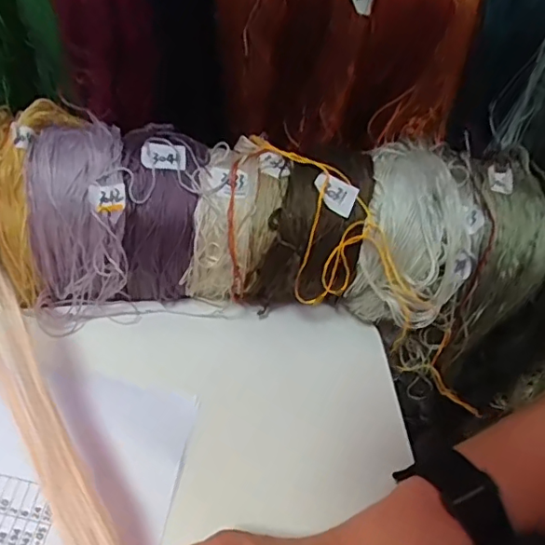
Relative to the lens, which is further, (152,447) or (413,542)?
(152,447)

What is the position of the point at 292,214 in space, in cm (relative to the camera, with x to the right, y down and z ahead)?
(1.2, -3.6, 34.8)

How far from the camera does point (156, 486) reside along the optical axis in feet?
1.077

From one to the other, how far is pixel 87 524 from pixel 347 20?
0.379 metres

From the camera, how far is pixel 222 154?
14.22 inches

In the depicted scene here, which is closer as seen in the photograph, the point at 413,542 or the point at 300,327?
the point at 413,542

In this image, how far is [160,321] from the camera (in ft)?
1.291

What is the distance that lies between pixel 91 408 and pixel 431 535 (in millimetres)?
221

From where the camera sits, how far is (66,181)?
344mm

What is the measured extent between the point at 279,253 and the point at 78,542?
7.97 inches

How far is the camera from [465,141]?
0.462 m

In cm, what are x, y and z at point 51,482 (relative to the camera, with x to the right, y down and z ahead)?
(-11.4, 10.8, 26.9)

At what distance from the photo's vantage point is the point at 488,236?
35.5 centimetres

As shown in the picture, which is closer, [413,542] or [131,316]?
[413,542]

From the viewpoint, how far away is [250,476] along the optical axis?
349 millimetres

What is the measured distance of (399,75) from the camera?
1.500 ft

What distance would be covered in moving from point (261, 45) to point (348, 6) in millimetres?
69

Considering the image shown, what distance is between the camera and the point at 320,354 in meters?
0.394

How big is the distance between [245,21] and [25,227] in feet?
0.730

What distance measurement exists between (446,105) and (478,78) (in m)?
0.031

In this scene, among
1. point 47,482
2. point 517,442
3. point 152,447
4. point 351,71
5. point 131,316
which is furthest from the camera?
point 351,71

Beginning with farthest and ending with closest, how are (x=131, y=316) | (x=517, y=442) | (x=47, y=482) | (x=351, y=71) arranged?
(x=351, y=71)
(x=131, y=316)
(x=517, y=442)
(x=47, y=482)

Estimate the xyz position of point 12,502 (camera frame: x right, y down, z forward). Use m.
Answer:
(-0.158, 0.140, 0.313)
